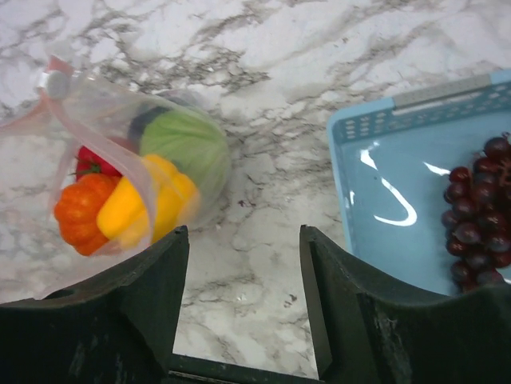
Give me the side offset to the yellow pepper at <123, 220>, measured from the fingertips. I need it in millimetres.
I'd say 101 millimetres to the left.
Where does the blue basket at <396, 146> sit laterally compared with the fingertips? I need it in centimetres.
16.7 centimetres to the right.
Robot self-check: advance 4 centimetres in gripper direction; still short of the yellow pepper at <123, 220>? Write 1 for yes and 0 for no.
1
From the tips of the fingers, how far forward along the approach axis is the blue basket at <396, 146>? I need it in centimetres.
The blue basket at <396, 146>: 19.4 centimetres.
